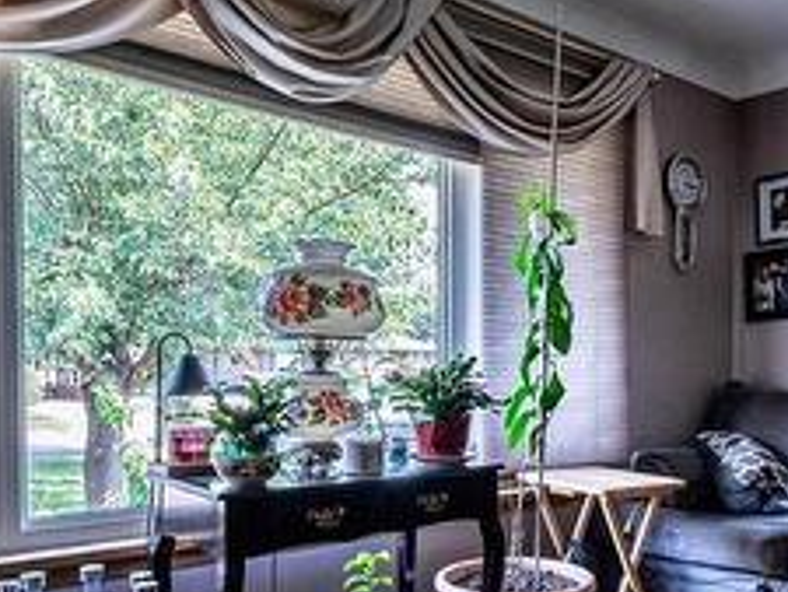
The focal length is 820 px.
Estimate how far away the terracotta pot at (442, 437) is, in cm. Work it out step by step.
Endpoints: (414, 436), (468, 436)
Physical size ~ 14.6 cm
Size in pixels = 468 - 414 = 54 px
Distance = focal length * physical size / size in pixels = 820 * 14.6 / 54 = 221.7 cm
